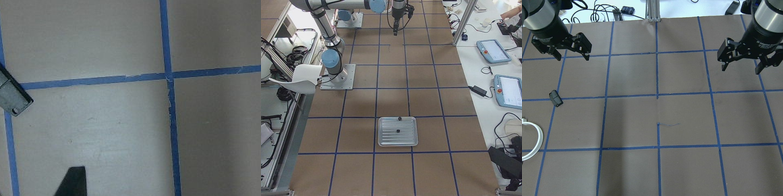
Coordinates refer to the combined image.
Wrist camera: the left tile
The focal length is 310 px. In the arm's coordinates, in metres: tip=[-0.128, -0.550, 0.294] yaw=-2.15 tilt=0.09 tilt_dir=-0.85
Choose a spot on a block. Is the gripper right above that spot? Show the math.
Block: pixel (3, 86)
Where the gripper would land: (160, 93)
Gap right in the picture: about -0.223 m
Gap up in the picture: about 0.016 m
Picture right, in the arm's axes = (cos(yaw), sin(yaw)) = (cos(-2.15), sin(-2.15)) = (-0.547, -0.837)
Picture up, in the arm's axes = (-sin(yaw), cos(yaw)) = (0.837, -0.547)
Move = gap right * picture right + gap up * picture up = -0.223 * (-0.547, -0.837) + 0.016 * (0.837, -0.547) = (0.135, 0.178) m
New position = tip + move = (-0.128, -0.550) + (0.135, 0.178) = (0.007, -0.372) m
Length of the move = sqrt(0.135^2 + 0.178^2) = 0.223 m
Lined up (within 0.02 m)? 0.223 >= 0.02, so no
